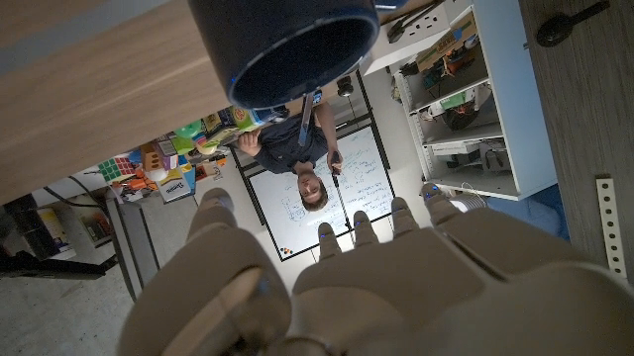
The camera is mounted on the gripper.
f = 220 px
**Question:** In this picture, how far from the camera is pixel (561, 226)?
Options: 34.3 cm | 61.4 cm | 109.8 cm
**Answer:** 109.8 cm

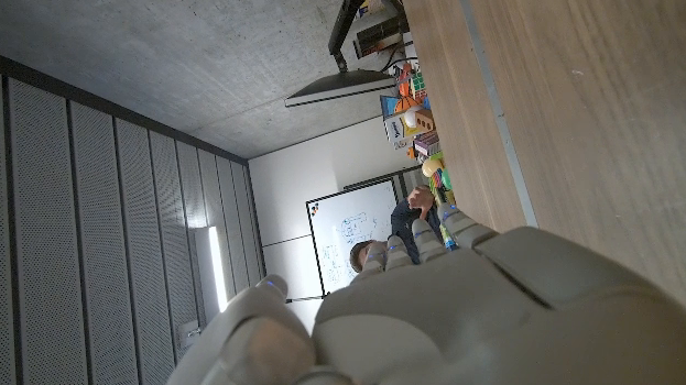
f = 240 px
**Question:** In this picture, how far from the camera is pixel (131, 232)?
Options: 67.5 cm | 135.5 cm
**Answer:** 135.5 cm

